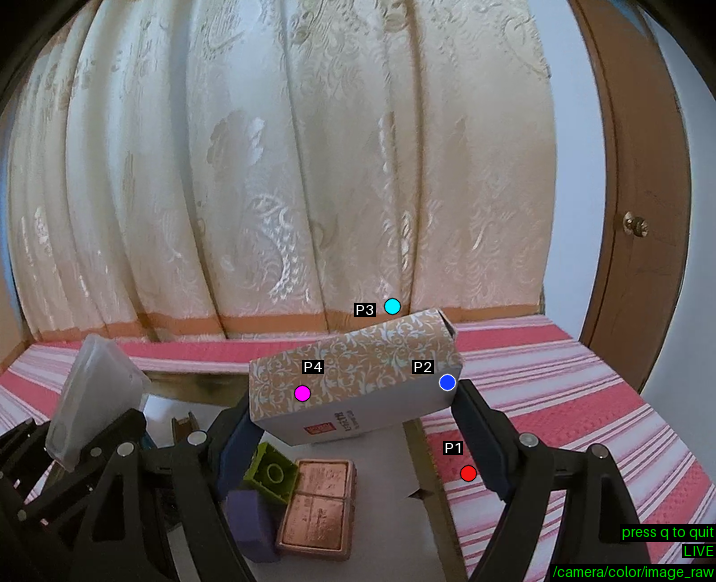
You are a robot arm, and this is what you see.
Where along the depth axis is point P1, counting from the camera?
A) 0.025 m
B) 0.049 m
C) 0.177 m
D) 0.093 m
C
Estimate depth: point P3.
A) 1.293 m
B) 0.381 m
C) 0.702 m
B
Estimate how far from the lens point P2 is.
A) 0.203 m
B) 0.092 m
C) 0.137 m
B
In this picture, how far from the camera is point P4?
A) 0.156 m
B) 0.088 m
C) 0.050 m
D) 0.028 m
B
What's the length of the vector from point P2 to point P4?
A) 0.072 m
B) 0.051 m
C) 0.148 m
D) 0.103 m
B
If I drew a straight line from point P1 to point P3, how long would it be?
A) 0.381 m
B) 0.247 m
B
